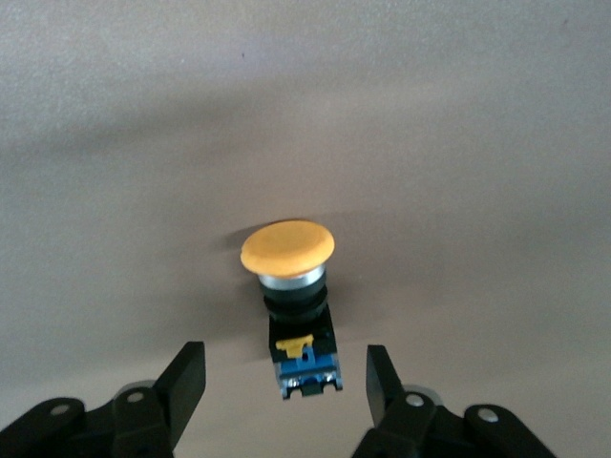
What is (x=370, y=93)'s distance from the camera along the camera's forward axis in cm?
14.4

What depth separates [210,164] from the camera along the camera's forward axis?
15.2cm

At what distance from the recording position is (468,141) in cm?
15.6

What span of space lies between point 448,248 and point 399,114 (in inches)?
2.77

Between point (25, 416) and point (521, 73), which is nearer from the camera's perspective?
point (25, 416)

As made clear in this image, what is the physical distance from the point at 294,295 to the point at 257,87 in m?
0.08

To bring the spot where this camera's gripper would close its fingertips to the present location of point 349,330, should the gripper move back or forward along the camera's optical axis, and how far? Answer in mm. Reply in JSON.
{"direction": "forward", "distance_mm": 35}

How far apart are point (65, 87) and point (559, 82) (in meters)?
0.19

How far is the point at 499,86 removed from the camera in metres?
0.15

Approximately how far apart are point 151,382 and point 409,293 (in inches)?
5.78

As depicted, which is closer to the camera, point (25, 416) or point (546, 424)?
point (25, 416)

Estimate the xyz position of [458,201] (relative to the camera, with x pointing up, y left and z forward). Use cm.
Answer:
(1.4, -6.9, 16.9)

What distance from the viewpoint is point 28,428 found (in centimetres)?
9.5

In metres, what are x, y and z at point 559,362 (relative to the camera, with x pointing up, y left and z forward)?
(-0.079, -0.153, 0.223)

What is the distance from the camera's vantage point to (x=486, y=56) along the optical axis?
0.464 ft

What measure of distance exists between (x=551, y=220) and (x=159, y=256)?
18.6cm

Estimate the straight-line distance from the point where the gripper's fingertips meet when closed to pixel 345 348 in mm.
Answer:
51

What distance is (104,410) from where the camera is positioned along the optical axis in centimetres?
11.3

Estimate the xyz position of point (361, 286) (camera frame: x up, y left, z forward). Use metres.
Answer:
(-0.027, -0.027, 0.187)

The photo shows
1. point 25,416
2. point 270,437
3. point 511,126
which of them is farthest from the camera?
point 270,437

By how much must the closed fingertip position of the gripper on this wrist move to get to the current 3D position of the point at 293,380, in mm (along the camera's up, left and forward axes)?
(-4, -4, 2)

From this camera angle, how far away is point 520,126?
0.15m

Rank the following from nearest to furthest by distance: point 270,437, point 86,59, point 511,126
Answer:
point 86,59, point 511,126, point 270,437

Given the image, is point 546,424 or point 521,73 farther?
point 546,424

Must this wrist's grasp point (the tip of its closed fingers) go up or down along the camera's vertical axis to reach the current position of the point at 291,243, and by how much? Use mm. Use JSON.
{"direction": "up", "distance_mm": 58}

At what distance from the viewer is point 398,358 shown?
0.21 metres

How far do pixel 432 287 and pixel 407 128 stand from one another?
84mm
